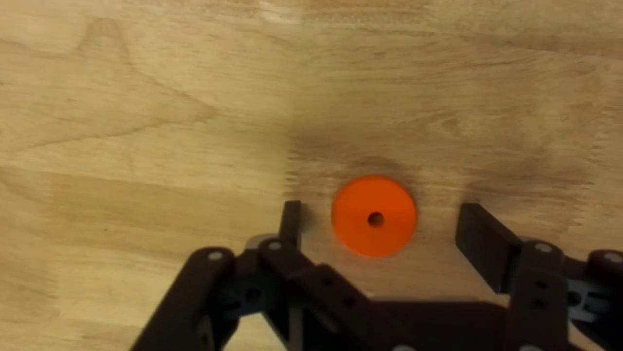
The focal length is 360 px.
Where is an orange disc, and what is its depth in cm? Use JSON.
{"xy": [373, 211], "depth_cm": 15.7}
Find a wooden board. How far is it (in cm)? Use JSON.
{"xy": [197, 110], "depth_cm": 16.1}
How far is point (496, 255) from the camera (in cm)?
12.9
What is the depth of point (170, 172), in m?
0.17
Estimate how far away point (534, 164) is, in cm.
15.6
